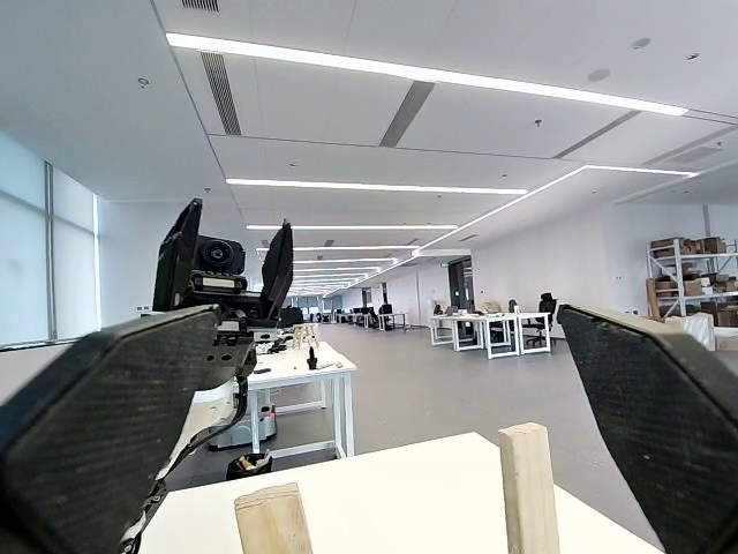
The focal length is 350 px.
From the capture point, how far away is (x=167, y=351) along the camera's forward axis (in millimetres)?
73

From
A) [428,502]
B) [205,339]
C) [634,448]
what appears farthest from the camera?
[428,502]

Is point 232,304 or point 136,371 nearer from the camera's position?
point 136,371

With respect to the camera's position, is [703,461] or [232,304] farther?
[232,304]

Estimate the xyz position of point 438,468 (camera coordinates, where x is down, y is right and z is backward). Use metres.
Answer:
(0.362, 0.113, -0.729)

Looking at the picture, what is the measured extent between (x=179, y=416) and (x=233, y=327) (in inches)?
6.63

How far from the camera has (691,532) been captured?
0.06 m

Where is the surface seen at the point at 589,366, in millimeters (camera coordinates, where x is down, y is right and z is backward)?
(17, 48, -82)

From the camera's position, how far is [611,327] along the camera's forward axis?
74 mm

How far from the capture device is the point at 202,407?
0.27 m

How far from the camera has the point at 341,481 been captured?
0.71 meters

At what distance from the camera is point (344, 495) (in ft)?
2.14

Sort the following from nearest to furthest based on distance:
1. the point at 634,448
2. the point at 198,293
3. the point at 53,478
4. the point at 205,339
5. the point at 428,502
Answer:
the point at 53,478 → the point at 634,448 → the point at 205,339 → the point at 198,293 → the point at 428,502

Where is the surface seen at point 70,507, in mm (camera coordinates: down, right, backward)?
(30, -45, -49)

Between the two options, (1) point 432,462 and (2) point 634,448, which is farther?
(1) point 432,462

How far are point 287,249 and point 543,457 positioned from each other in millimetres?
215

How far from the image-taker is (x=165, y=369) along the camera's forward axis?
0.237ft

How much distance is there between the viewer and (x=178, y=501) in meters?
0.68

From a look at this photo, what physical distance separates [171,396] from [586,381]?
0.09 meters

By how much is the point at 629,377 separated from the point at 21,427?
0.320 feet

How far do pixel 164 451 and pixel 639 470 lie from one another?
9.5 cm

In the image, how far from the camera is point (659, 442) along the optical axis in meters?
0.06
